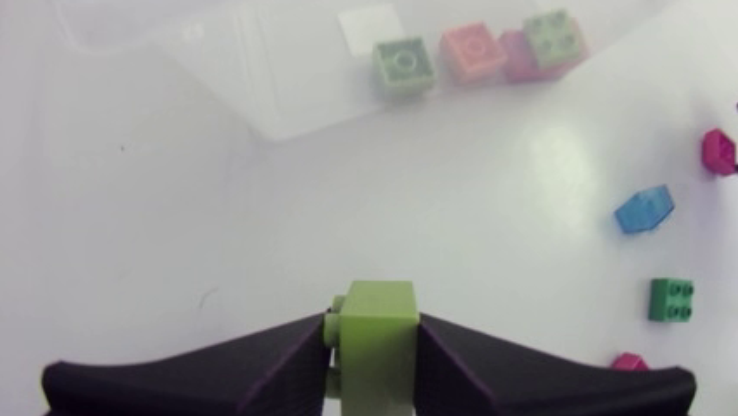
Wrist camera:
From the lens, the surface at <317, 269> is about 8.9 inches away.
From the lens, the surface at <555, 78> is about 9.9 inches away.
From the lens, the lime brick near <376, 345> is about 3.7 inches away.
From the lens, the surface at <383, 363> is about 3.8 inches away.
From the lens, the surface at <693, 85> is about 10.6 inches away.
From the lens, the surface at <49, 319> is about 8.2 inches away.
